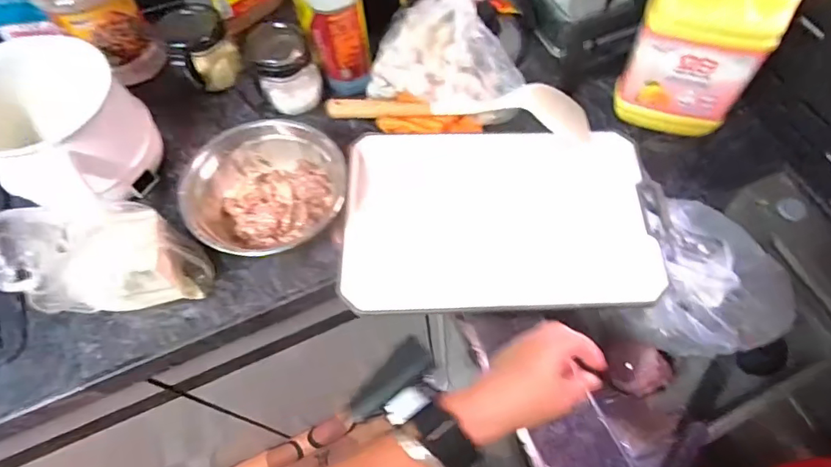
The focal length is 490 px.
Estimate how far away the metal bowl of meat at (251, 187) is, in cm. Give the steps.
Edge pixels: (176, 189), (346, 189)
Physical size ~ 20.2 cm
Size in the image = 346 - 176 = 170 px
Distance from the camera = focal length * physical size / size in the image = 490 * 20.2 / 170 = 58.2 cm
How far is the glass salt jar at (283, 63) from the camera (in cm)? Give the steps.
Edge pixels: (263, 22), (306, 113)
Physical size ~ 13.0 cm
Size in the image = sqrt((306 - 263)**2 + (113 - 22)**2) = 101 px
Distance from the camera = focal length * physical size / size in the image = 490 * 13.0 / 101 = 63.1 cm
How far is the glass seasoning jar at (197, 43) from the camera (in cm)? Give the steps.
Edge pixels: (178, 6), (224, 91)
Physical size ~ 12.7 cm
Size in the image = sqrt((224 - 178)**2 + (91 - 6)**2) = 97 px
Distance from the camera = focal length * physical size / size in the image = 490 * 12.7 / 97 = 64.2 cm
